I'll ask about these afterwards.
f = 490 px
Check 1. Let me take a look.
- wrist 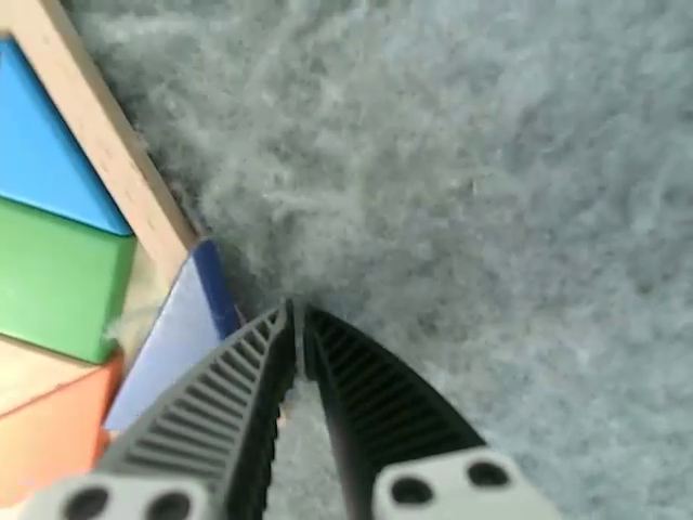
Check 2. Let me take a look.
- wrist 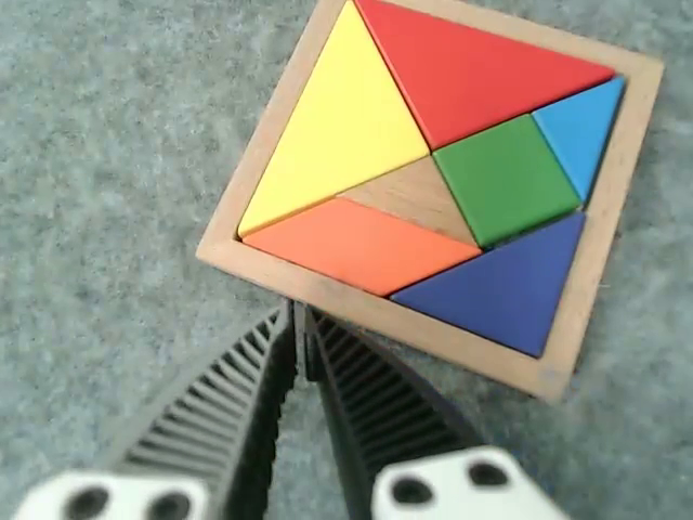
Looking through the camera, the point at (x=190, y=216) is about 0.169 m away.
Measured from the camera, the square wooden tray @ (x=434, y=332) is 0.146 m away.
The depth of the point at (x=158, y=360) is 0.158 m.
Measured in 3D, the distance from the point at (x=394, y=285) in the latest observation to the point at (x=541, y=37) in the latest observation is 0.100 m.
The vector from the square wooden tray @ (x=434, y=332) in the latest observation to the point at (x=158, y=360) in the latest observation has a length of 0.088 m.
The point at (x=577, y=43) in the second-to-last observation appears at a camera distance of 0.107 m.
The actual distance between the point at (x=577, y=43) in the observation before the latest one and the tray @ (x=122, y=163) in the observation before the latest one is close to 0.105 m.
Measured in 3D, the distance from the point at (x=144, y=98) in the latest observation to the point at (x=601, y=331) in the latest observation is 0.177 m.
